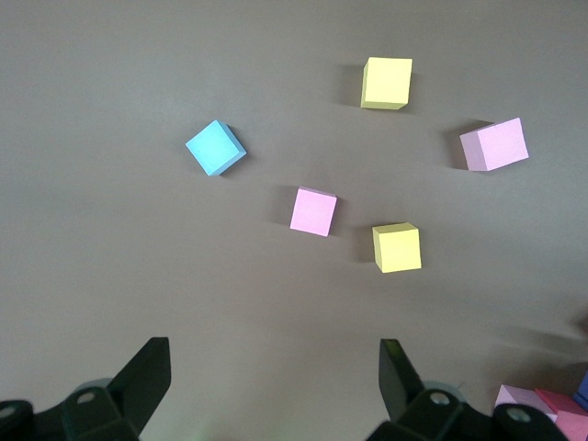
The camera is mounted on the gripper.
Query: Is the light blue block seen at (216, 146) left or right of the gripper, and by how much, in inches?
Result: left: 4.4
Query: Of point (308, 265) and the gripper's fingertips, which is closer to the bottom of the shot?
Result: the gripper's fingertips
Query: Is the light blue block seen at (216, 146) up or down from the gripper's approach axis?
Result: up
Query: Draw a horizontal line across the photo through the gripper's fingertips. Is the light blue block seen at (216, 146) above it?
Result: yes
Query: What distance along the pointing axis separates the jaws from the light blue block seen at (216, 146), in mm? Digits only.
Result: 382
